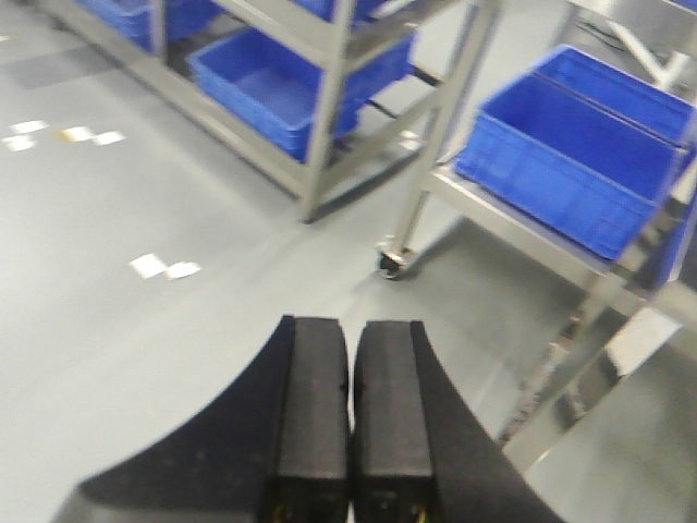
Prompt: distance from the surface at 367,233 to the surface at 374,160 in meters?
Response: Just about 0.37 metres.

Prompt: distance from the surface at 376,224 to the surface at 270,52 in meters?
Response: Just about 0.66 metres.

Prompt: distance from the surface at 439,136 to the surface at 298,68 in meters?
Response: Just about 0.73 metres.

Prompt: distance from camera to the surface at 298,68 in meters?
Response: Around 1.71 metres.

